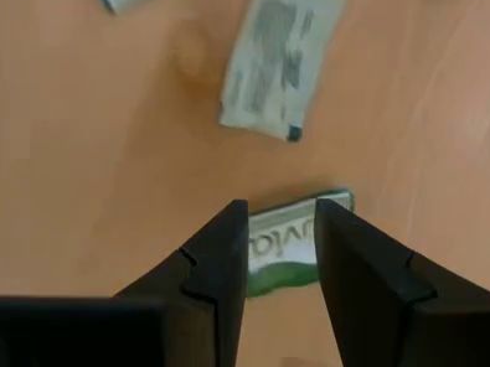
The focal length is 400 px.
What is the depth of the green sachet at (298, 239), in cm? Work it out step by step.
True size ≈ 3.6 cm
Opposite edges: (290, 203), (309, 284)
Apparent size = √((309 - 290)² + (284 - 203)²) = 83 px
Depth = focal length · true size / apparent size = 400 · 3.6 / 83 = 17.3 cm
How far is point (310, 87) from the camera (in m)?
0.159
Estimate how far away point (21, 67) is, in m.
0.136
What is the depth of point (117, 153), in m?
0.146
